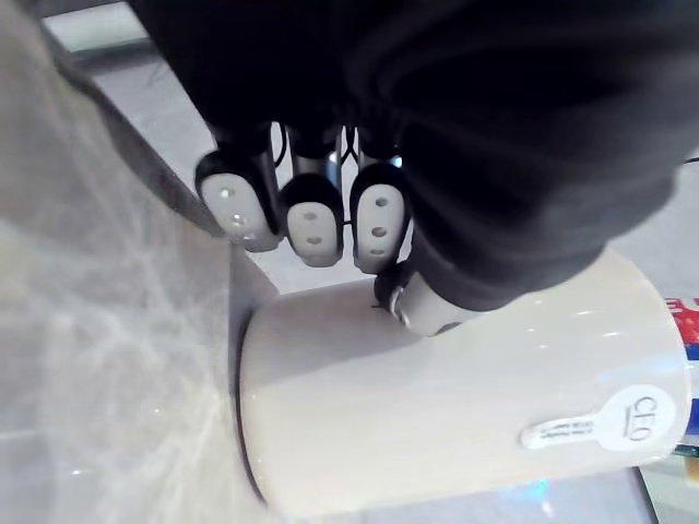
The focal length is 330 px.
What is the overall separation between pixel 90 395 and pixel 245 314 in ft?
0.240

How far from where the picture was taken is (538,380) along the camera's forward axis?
113 millimetres

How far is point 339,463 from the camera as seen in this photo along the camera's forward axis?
4.57 inches

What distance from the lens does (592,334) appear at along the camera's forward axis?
10.9cm

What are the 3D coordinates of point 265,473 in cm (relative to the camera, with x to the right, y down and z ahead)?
(-3.2, 6.7, 11.5)

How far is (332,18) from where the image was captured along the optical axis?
59 mm

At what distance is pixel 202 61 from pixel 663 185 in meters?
0.092

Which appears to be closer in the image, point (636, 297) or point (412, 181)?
point (412, 181)

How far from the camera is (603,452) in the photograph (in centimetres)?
11.5

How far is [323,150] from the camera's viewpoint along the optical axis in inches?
4.42

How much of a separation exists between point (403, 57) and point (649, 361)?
110mm

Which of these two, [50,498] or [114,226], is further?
[114,226]

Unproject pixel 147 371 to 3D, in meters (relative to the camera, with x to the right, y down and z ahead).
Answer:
(-0.049, 0.022, 0.079)

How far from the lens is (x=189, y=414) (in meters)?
0.092

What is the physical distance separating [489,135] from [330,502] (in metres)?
0.125

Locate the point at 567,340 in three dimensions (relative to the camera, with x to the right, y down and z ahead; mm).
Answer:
(69, 21, 111)

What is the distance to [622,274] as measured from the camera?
4.68 inches

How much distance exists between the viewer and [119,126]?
0.266 feet

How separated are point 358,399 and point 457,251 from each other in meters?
0.061

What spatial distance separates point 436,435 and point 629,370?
0.206 ft

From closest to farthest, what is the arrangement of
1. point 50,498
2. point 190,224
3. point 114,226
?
point 50,498 → point 114,226 → point 190,224

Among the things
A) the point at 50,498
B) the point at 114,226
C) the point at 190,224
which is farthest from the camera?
the point at 190,224

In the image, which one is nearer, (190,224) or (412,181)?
(412,181)
